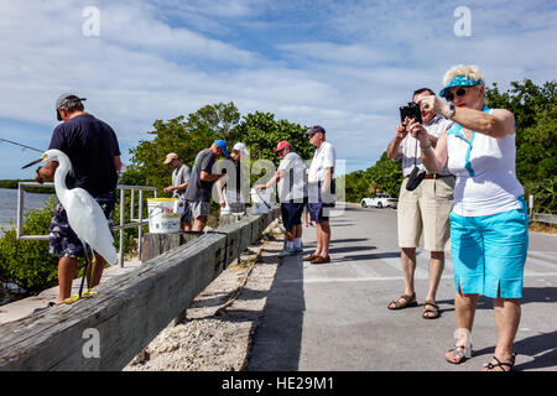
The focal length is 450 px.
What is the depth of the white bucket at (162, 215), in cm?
402.1
